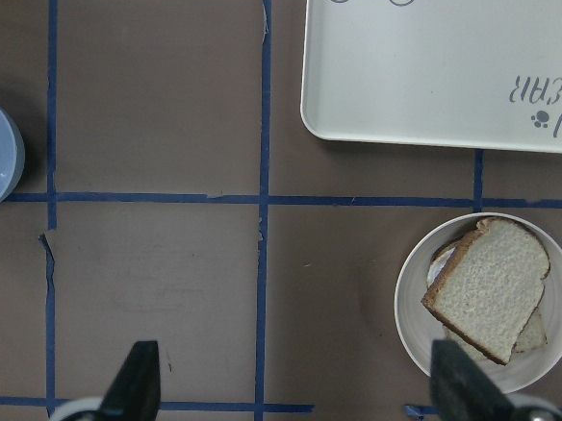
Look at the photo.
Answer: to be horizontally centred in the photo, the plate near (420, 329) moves left.
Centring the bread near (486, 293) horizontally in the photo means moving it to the left.
